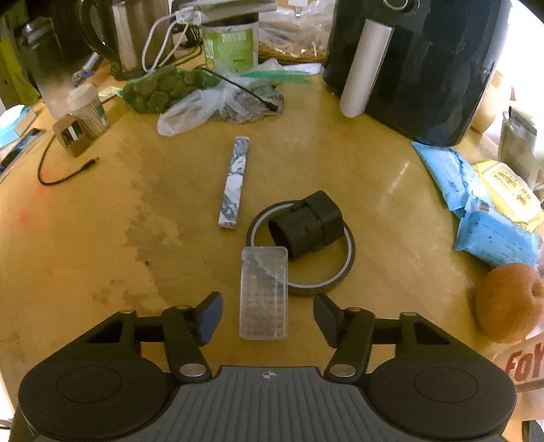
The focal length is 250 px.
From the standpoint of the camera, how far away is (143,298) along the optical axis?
185 mm

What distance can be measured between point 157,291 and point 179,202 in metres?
0.089

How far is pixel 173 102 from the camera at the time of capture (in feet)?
1.005

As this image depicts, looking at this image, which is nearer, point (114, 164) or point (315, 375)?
point (315, 375)

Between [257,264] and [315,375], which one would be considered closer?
[315,375]

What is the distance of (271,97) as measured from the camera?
317mm

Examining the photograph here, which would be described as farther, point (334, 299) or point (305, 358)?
point (334, 299)

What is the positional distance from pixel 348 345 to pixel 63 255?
269 mm

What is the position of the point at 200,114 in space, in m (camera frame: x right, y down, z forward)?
(-0.087, -0.155, 0.290)

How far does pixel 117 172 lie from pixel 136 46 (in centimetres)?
34.0

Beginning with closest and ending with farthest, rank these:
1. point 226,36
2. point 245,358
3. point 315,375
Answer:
point 315,375
point 245,358
point 226,36

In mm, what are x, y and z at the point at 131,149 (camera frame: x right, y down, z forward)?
(-175, -111, 277)

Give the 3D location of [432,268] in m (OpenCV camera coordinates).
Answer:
(0.155, 0.030, 0.205)

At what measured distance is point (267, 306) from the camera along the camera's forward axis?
0.571 feet

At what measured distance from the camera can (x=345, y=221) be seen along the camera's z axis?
218 millimetres

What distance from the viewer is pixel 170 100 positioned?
1.000 feet

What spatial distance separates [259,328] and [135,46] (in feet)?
1.823

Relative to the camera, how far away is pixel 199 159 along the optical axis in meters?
0.265

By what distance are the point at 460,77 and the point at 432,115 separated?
0.072 meters

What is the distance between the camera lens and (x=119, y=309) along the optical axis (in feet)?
0.585

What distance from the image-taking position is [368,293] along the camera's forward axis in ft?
0.634

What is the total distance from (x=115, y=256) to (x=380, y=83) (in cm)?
37.3

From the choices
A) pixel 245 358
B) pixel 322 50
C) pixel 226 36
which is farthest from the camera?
pixel 322 50
